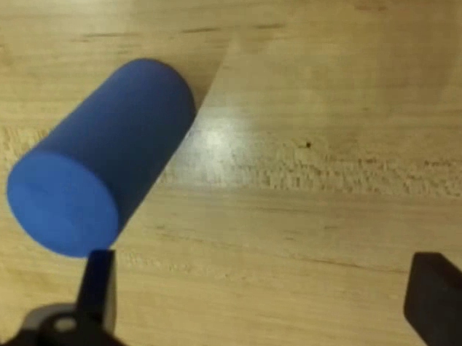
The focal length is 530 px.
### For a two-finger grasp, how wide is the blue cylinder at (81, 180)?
3.4 cm.

